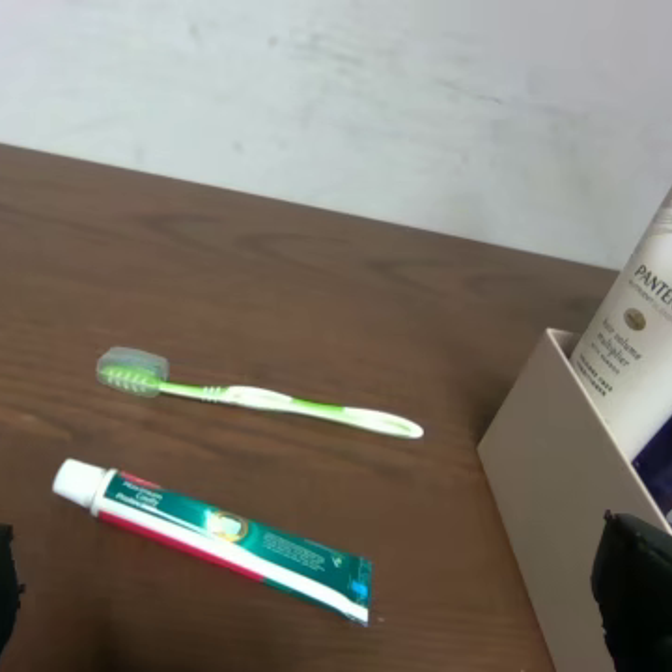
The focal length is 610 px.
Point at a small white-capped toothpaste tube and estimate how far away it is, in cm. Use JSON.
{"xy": [323, 575], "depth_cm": 25.8}
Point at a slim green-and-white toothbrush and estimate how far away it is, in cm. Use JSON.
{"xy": [133, 370], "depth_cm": 33.3}
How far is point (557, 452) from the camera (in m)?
0.28
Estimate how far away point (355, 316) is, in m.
0.46
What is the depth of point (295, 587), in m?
0.25
